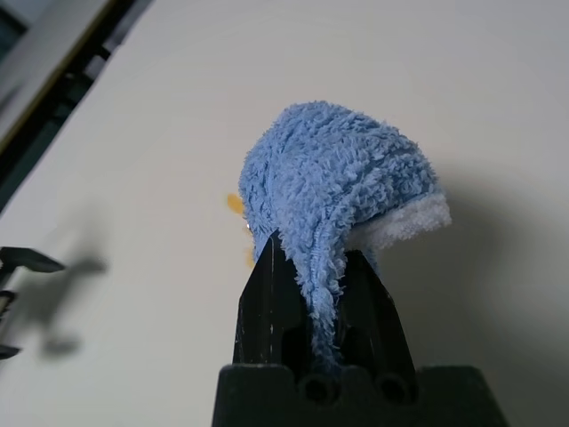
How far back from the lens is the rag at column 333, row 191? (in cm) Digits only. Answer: 9.0
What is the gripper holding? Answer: A fluffy blue cloth
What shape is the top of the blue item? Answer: Its top is rounded and bunched up, like a soft dome.
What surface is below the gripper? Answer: A plain, pale tabletop
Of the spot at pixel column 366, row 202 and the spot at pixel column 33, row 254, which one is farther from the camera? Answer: spot at pixel column 33, row 254
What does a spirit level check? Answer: A spirit level checks whether a surface is perfectly horizontal or vertical.
